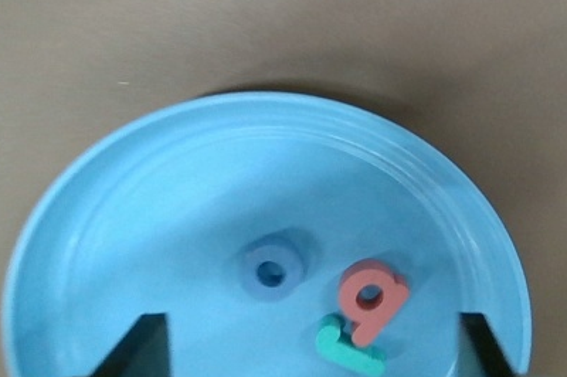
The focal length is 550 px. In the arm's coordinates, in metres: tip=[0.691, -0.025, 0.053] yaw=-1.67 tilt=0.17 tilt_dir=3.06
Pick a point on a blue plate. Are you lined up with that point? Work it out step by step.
Blue plate: pixel (143, 228)
Going straight down, the gripper lands at: (322, 240)
Offset right in the picture ~ -0.070 m
Offset up in the picture ~ 0.007 m
Picture right, in the arm's axes = (cos(yaw), sin(yaw)) = (cos(-1.67), sin(-1.67)) = (-0.099, -0.995)
Picture up, in the arm's axes = (-sin(yaw), cos(yaw)) = (0.995, -0.099)
Move = offset right * picture right + offset up * picture up = -0.070 * (-0.099, -0.995) + 0.007 * (0.995, -0.099) = (0.014, 0.069) m
Target = tip + move = (0.691, -0.025) + (0.014, 0.069) = (0.705, 0.044) m
Distance to move = sqrt(0.014**2 + 0.069**2) = 0.070 m
Lined up (within 0.02 m)? 0.070 >= 0.02, so no
